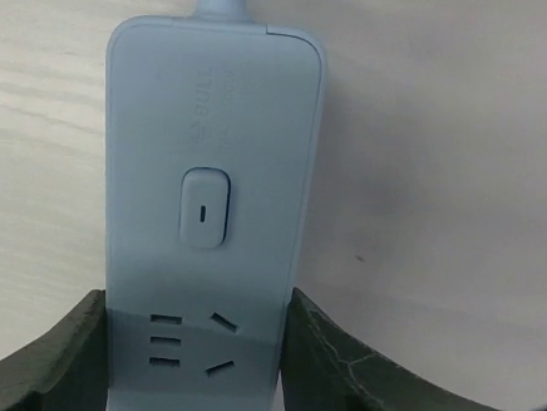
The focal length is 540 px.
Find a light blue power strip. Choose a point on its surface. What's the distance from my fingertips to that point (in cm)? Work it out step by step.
Where the fingertips would meet: pixel (196, 298), depth ≈ 15.0 cm
Light blue power strip: pixel (215, 211), depth ≈ 11.5 cm
Forward = object depth − fingertip depth = 11.5 − 15.0 = -3.5 cm
Right of the fingertips ≈ 0.4 cm
Down from the fingertips ≈ -2.2 cm
Straight-line distance = √(forward² + right² + down²) = √((-3.5)² + 0.4² + (-2.2)²) = 4.2 cm
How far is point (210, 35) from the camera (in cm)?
10.2
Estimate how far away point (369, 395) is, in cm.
7.6
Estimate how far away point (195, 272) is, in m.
0.122
